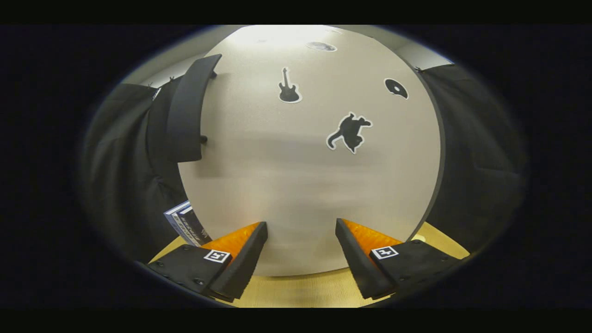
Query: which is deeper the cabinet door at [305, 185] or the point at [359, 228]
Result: cabinet door at [305, 185]
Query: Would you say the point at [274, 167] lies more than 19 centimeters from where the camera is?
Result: no
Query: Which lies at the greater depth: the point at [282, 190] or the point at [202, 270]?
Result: point at [282, 190]
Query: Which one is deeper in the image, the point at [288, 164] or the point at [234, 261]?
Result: point at [288, 164]
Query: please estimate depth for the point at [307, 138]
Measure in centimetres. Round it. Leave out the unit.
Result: 14
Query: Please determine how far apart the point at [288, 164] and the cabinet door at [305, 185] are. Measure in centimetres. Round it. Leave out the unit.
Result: 3
